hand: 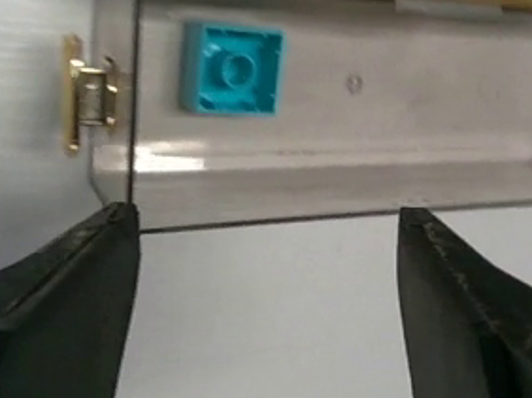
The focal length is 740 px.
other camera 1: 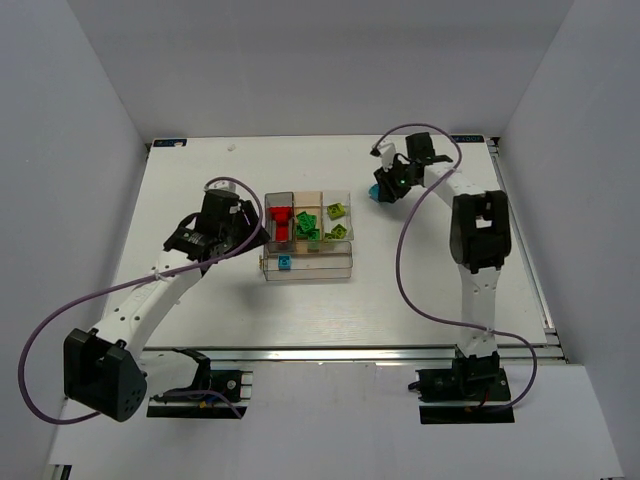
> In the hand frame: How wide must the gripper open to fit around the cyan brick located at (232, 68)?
roughly 3.6 centimetres
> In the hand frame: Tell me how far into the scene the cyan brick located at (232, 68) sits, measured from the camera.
roughly 27.9 centimetres
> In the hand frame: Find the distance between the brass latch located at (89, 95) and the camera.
roughly 23.6 centimetres
